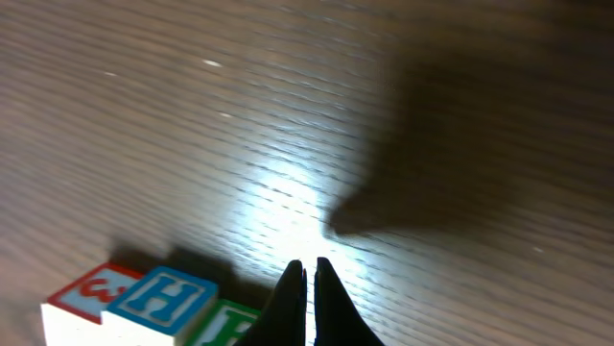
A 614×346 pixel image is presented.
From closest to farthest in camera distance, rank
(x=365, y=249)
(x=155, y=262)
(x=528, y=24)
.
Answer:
(x=528, y=24) → (x=365, y=249) → (x=155, y=262)

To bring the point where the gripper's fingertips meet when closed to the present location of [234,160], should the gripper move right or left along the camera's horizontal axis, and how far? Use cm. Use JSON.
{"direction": "left", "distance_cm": 2.5}

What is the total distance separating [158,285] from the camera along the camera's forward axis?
124 millimetres

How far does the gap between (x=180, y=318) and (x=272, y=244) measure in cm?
4.3

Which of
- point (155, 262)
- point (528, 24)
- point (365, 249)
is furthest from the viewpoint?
point (155, 262)

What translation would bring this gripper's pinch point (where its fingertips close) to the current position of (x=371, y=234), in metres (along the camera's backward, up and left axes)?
(-0.009, 0.014, -0.023)

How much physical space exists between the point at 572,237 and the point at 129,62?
0.504 ft

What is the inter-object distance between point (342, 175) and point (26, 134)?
0.464 feet

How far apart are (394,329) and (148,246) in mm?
106

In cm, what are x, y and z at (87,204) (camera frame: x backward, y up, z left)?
(-13.8, -1.5, 9.7)

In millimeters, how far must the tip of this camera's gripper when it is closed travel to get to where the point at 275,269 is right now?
26

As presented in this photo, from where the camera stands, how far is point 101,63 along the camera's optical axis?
0.116m

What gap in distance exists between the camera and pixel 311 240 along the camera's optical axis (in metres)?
0.111

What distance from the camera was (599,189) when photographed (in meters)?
0.083

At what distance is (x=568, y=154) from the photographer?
0.271ft

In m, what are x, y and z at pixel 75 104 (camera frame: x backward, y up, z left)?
(-0.124, 0.027, 0.092)

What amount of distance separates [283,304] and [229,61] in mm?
76

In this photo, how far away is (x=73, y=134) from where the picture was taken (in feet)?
0.424

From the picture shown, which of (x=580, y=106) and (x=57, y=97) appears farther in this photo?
(x=57, y=97)

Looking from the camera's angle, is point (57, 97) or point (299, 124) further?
point (57, 97)

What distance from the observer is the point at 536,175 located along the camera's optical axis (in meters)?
0.086

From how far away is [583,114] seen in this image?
0.260 feet

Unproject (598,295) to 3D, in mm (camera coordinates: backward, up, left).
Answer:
(-90, -36, -85)

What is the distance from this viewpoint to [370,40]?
0.088 metres

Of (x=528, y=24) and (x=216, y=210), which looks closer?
(x=528, y=24)

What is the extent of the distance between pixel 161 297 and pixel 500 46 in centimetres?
14.0

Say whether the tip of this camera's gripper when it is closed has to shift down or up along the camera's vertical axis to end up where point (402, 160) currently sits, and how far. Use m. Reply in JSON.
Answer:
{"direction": "up", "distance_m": 0.038}
